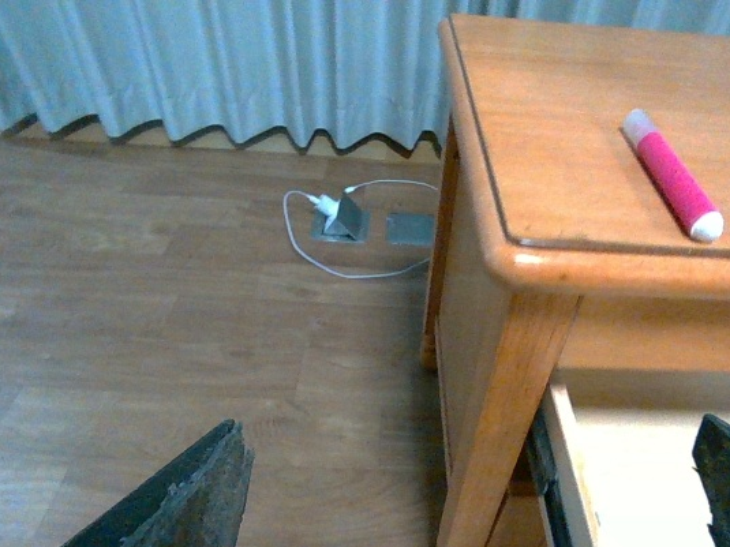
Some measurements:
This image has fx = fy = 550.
| the table leg near (502,423) distance from lens | 37 cm. |
| fingertip-to-table leg near (502,423) lateral offset | Right by 5 cm. |
